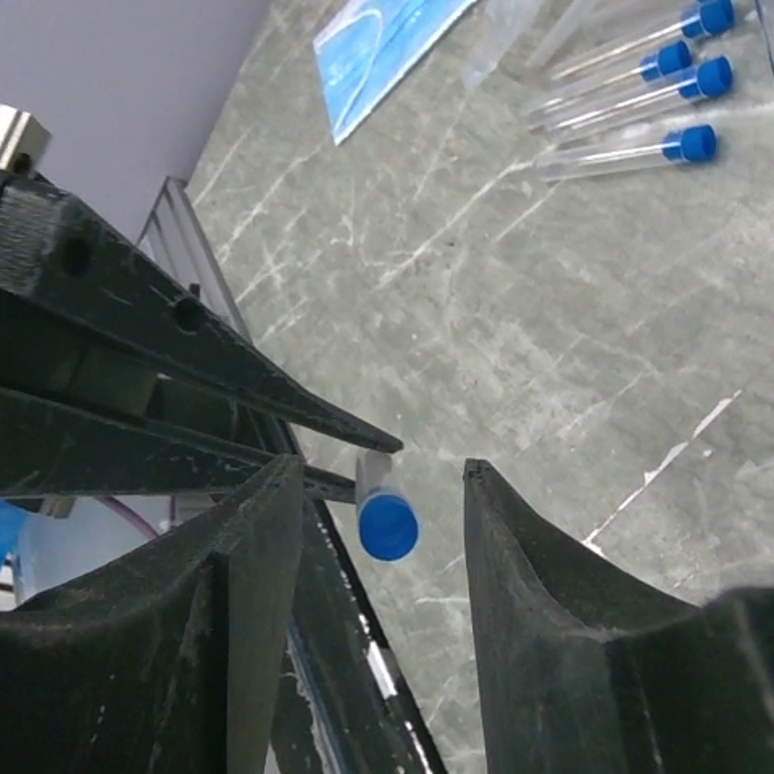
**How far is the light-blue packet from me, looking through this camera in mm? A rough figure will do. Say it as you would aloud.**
Four hundred forty-three millimetres.

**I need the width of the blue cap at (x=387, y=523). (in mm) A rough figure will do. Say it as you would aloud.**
Thirteen millimetres.

